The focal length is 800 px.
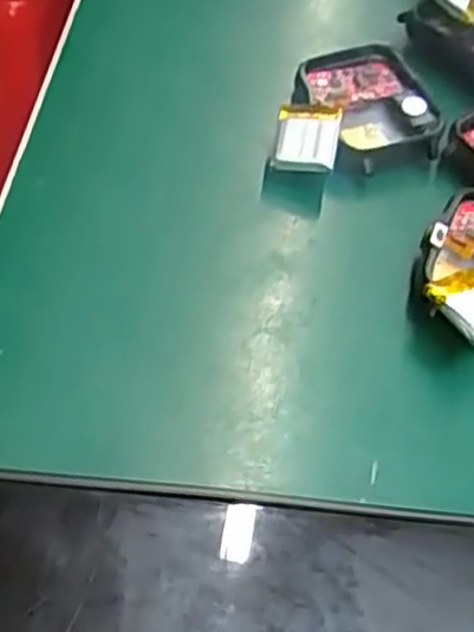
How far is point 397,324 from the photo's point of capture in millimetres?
233

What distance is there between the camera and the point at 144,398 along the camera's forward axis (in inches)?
8.32

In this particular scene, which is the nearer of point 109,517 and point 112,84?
point 109,517

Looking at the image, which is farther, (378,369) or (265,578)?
(378,369)

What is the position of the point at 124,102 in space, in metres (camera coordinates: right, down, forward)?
(-0.036, -0.065, 0.259)

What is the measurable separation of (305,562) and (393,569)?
0.020m

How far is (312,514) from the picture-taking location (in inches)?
7.20

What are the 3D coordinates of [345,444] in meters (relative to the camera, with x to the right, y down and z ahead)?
(0.028, 0.034, 0.207)

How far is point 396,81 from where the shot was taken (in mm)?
278

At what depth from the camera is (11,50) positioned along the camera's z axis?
33.05 inches

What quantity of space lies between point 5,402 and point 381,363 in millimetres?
103

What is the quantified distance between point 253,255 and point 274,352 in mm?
34

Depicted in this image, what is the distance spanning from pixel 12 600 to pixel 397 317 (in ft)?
0.437

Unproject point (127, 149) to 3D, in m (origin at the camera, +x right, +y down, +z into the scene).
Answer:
(-0.034, -0.049, 0.252)

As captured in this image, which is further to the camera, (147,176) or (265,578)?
(147,176)

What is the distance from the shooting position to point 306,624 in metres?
0.167

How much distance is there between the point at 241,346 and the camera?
220 mm

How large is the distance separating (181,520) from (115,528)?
0.015 m

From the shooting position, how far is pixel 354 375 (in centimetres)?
22.1

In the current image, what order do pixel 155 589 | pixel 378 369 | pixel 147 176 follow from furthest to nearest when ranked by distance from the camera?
1. pixel 147 176
2. pixel 378 369
3. pixel 155 589

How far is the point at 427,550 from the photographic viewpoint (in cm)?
18.1

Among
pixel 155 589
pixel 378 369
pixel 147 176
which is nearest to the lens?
pixel 155 589
